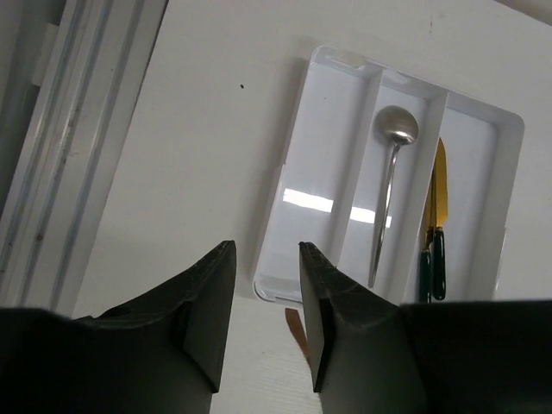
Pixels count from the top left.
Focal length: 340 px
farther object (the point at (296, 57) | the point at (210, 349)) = The point at (296, 57)
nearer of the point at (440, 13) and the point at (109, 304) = The point at (109, 304)
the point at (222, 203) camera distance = 35.8 cm
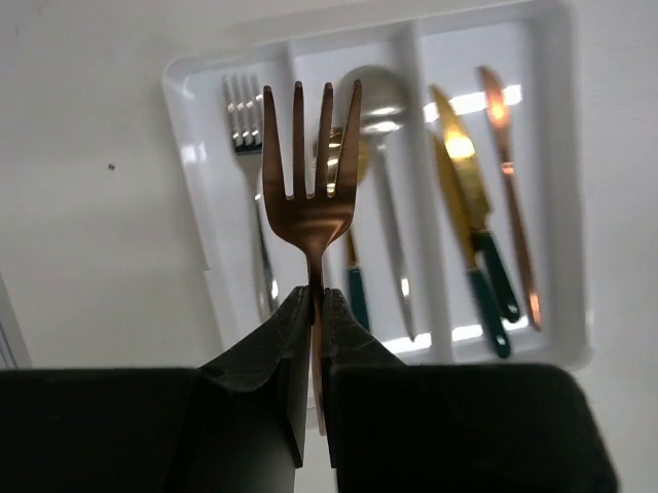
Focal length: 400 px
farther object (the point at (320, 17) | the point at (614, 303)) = The point at (614, 303)
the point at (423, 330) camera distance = 32.5 cm
